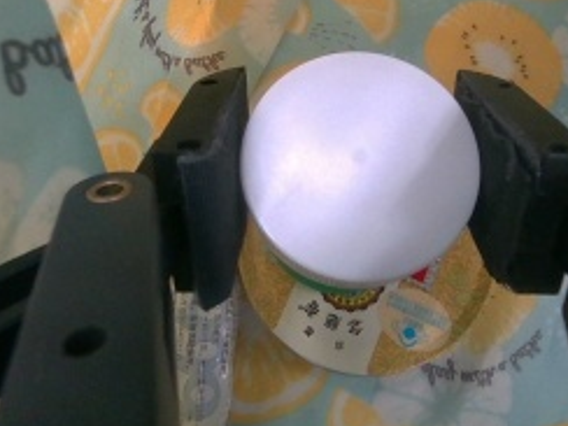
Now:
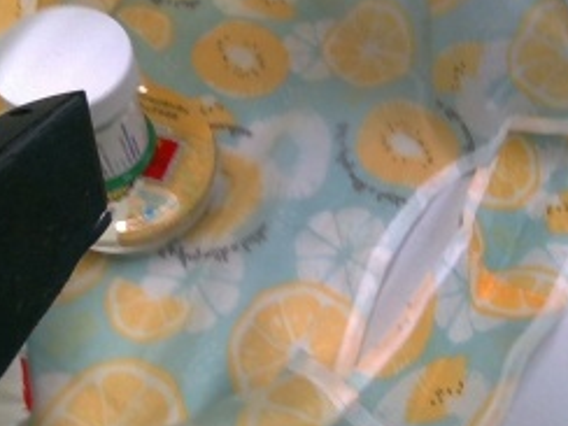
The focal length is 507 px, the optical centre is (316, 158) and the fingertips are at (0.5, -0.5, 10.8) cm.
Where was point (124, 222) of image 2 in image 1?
[375, 344]
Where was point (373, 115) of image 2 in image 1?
out of view
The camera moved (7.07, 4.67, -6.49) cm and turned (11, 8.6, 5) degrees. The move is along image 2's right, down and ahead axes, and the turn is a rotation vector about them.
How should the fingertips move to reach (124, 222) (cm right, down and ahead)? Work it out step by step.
Match in image 1: (375, 344)
Lens distortion: small
Corrected for the turn = (375, 344) rotated by (-11, -8.6, -5) degrees = (322, 459)
Shift in y = 459 - 222 = 237 px
Pixels from centre = 459 - 158 = 301 px
Depth = (focal length × move down - pixels from centre × move ahead) / shift = (507 × 4.67 - 301 × (-6.49)) / 237 = (2367.69 - (-1953.49)) / 237 = 4321.18 / 237 = 18.2 cm
Right of the camera = (x - centre x) × depth / focal length = (124 - 316) × 18.2 / 507 = -6.9 cm
Down from the camera = (y - centre y) × depth / focal length = (222 - 158) × 18.2 / 507 = 2.3 cm
From the fingertips = (right, down, depth) - fingertips = (-6.9, 2.3, 18.2) - (0.5, -0.5, 10.8) = (-7.4, 2.8, 7.4) cm
Between the fingers? no
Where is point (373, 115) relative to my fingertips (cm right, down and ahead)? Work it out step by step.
Match in image 1: out of view, so can't triangulate
Depth ≈ 24.1 cm
Right of the camera = (x - centre x) × depth / focal length = (373 - 316) × 24.1 / 507 = 2.7 cm
Down from the camera = (y - centre y) × depth / focal length = (115 - 158) × 24.1 / 507 = -2.0 cm
From the fingertips = (right, down, depth) - fingertips = (2.7, -2.0, 24.1) - (0.5, -0.5, 10.8) = (2.2, -1.5, 13.3) cm
Between the fingers? no
